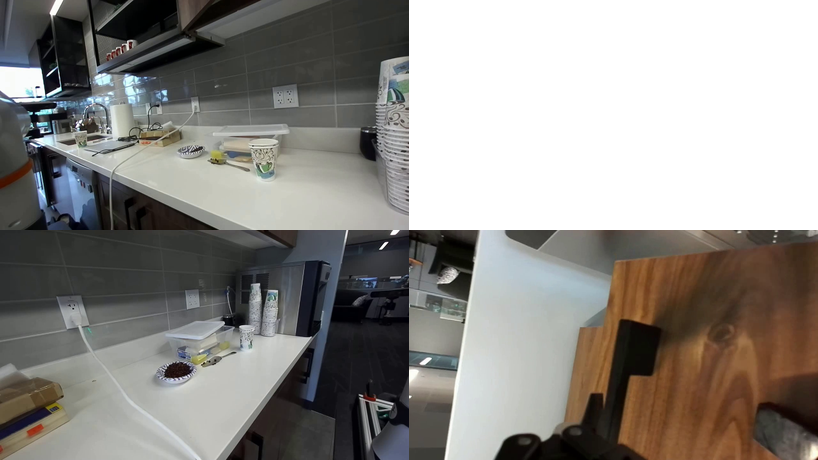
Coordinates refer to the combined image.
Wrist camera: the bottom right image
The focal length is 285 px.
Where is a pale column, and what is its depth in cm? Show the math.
Pixel: (529, 327)
Opposite edges: (458, 367), (568, 384)
Size in the image = √((568 − 458)² + (384 − 367)²) = 111 px
True size ≈ 30.8 cm
Distance = focal length × true size / size in the image = 285 × 30.8 / 111 = 79.1 cm
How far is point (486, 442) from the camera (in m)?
0.817
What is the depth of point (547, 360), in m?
0.869
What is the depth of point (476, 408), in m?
0.793
